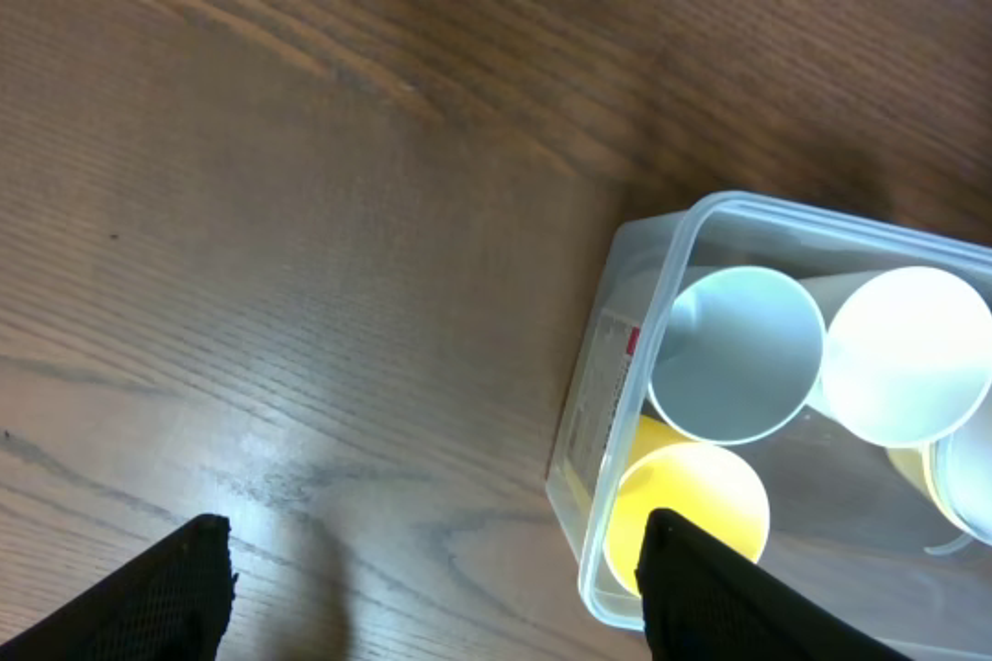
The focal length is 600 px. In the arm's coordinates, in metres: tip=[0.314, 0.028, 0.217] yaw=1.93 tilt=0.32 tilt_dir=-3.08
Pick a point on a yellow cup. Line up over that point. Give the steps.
Yellow cup: at (686, 476)
Where the gripper would land: (381, 328)
Offset right in the picture ≈ 0.141 m
Offset up in the picture ≈ -0.062 m
Picture right, in the arm's axes = (cos(yaw), sin(yaw)) = (cos(1.93), sin(1.93)) = (-0.352, 0.936)
Picture up, in the arm's axes = (-sin(yaw), cos(yaw)) = (-0.936, -0.352)
Move = offset right · picture right + offset up · picture up = 0.141 · (-0.352, 0.936) + (-0.062) · (-0.936, -0.352) = (0.008, 0.154) m
Target = tip + move = (0.314, 0.028) + (0.008, 0.154) = (0.322, 0.182) m
Distance to move = √(0.008² + 0.154²) = 0.154 m
Lined up already (within 0.02 m)? 0.154 ≥ 0.02, so no
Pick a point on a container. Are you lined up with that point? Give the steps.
Container: at (862, 549)
Where the gripper would land: (381, 328)
Offset right in the picture ≈ 0.300 m
Offset up in the picture ≈ -0.142 m
Picture right, in the arm's axes = (cos(yaw), sin(yaw)) = (cos(1.93), sin(1.93)) = (-0.352, 0.936)
Picture up, in the arm's axes = (-sin(yaw), cos(yaw)) = (-0.936, -0.352)
Move = offset right · picture right + offset up · picture up = 0.300 · (-0.352, 0.936) + (-0.142) · (-0.936, -0.352) = (0.027, 0.331) m
Target = tip + move = (0.314, 0.028) + (0.027, 0.331) = (0.341, 0.359) m
Distance to move = √(0.027² + 0.331²) = 0.332 m
Lined up (within 0.02 m)? 0.332 ≥ 0.02, so no
